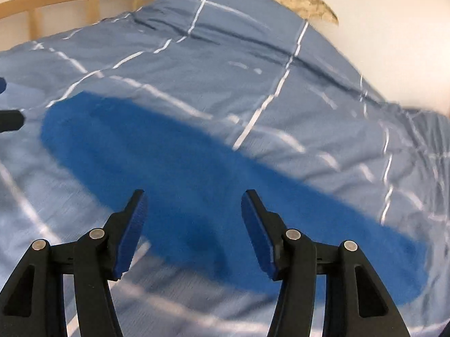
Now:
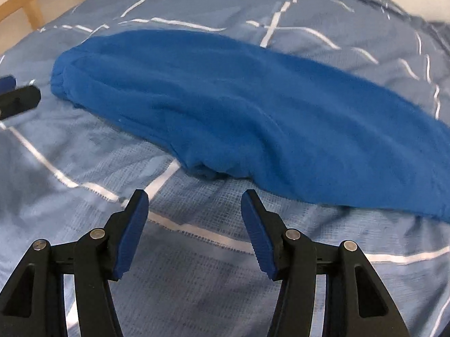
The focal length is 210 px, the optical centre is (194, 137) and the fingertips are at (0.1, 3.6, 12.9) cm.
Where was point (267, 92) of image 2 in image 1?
[229, 199]
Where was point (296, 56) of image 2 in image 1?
[262, 163]
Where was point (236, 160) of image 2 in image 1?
[195, 257]
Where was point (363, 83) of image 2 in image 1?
[312, 194]
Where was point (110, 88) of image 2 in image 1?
[95, 165]
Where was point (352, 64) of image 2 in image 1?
[311, 171]
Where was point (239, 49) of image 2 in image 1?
[214, 149]
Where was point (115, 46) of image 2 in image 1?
[105, 112]
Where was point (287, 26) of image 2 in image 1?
[263, 126]
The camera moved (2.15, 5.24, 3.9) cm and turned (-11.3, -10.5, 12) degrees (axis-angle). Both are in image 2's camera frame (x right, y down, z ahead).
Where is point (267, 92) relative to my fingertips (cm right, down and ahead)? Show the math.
In image 1: (229, 199)
Lens distortion: too large to triangulate
Depth by eye ~ 18.0 cm
Right of the camera ~ 6.6 cm
Down from the camera ~ -4.1 cm
Offset = (right, down, depth) - fingertips = (6.6, -4.1, 18.0) - (0.1, 3.6, 12.9) = (6.5, -7.7, 5.1) cm
Would the fingertips close on that exact spot? no
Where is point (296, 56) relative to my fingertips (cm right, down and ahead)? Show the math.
In image 1: (262, 163)
Lens distortion: too large to triangulate
Depth by eye ~ 20.7 cm
Right of the camera ~ 11.7 cm
Down from the camera ~ -9.3 cm
Offset = (right, down, depth) - fingertips = (11.7, -9.3, 20.7) - (0.1, 3.6, 12.9) = (11.6, -12.9, 7.8) cm
Would the fingertips close on that exact spot? no
